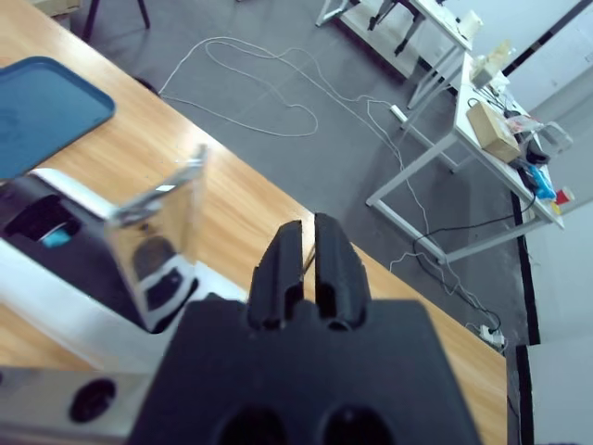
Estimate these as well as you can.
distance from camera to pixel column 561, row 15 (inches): 111.0
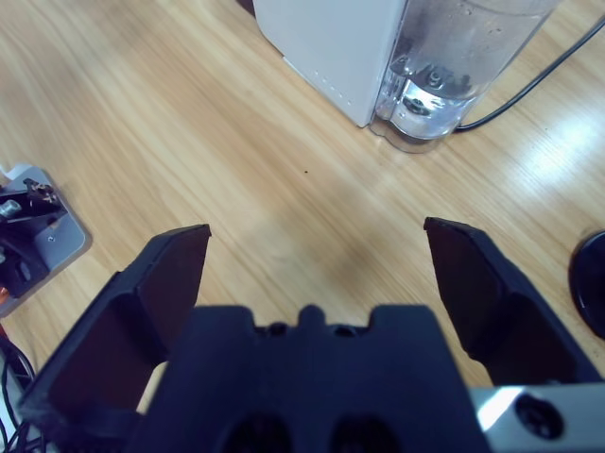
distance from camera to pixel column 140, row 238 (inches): 10.3
